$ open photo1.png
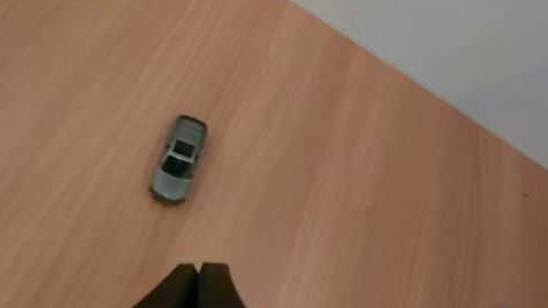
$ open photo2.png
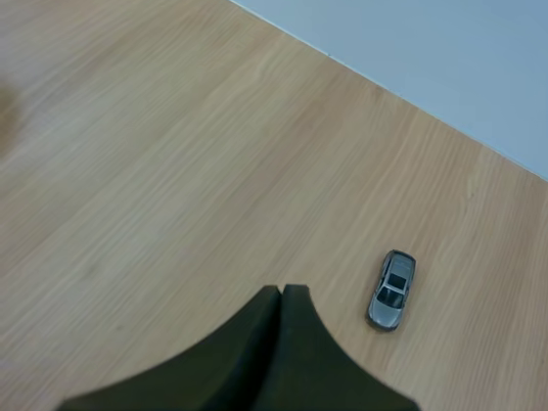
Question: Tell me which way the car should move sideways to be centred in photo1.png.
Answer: Right.

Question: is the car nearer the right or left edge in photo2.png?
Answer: Right.

